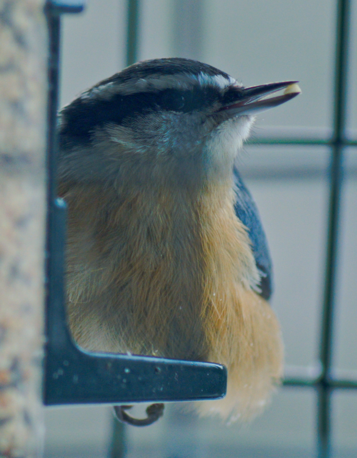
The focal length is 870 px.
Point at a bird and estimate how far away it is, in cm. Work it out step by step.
Pixel: (170, 225)
Edge pixels: (137, 63), (209, 412)
Apparent size = sqrt((209 - 137)^2 + (412 - 63)^2) = 356 px
Physical size: about 7.0 cm
Distance from the camera = focal length * physical size / apparent size = 870 * 7.0 / 356 = 17.1 cm
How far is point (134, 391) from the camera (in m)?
0.14
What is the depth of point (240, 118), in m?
0.17
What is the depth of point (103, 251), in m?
0.16
